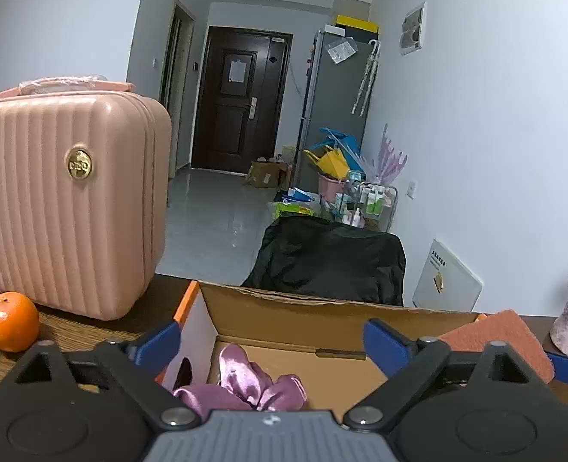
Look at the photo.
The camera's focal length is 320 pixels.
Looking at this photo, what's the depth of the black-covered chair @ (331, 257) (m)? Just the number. 1.092
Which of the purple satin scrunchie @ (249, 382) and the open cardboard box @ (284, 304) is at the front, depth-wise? purple satin scrunchie
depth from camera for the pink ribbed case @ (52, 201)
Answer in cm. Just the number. 23.7
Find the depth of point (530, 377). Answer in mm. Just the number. 67
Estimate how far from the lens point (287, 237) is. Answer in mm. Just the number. 1102
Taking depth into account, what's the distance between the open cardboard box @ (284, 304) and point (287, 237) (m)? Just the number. 0.796
